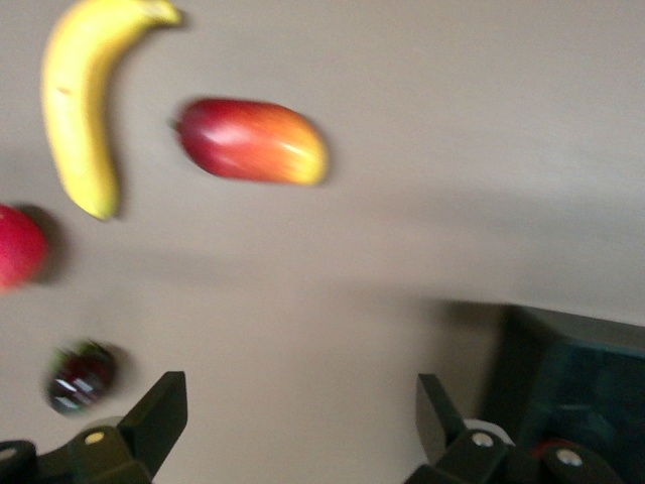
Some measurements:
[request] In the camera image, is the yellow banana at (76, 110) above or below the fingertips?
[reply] above
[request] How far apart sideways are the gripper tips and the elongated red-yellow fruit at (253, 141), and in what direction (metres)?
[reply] 0.044 metres left
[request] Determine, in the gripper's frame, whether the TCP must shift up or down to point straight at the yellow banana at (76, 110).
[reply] up
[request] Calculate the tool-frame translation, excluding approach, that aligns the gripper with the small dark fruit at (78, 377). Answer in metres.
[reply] 0.214 metres left and 0.072 metres down
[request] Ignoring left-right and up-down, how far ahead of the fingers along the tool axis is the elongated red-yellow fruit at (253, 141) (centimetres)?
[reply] 14.1 centimetres
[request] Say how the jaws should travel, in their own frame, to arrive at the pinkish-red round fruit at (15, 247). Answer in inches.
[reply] 9.9 inches left, 1.8 inches up and 6.5 inches forward
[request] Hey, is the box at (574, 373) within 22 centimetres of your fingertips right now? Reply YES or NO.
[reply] NO
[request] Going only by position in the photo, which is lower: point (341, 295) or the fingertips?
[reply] the fingertips
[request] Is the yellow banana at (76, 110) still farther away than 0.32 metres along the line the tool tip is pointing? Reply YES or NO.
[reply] NO
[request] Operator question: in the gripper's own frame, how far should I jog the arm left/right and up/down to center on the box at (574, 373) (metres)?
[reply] 0.247 metres right and 0.076 metres down
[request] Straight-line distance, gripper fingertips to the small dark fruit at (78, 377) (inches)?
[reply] 11.4 inches
